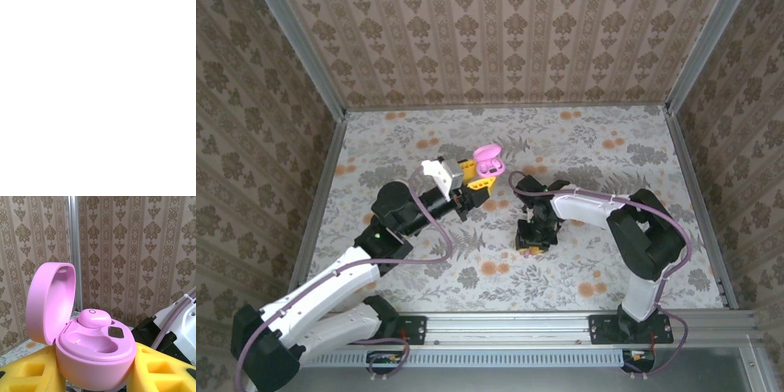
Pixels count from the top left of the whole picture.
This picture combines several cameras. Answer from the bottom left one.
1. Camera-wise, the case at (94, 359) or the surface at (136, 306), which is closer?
case at (94, 359)
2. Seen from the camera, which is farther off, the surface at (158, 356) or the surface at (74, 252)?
surface at (74, 252)
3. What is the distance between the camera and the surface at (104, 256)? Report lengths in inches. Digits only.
31.6
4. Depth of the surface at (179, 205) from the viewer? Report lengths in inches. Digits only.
22.9
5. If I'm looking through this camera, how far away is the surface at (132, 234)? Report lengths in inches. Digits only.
27.5
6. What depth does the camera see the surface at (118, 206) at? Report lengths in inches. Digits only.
27.3
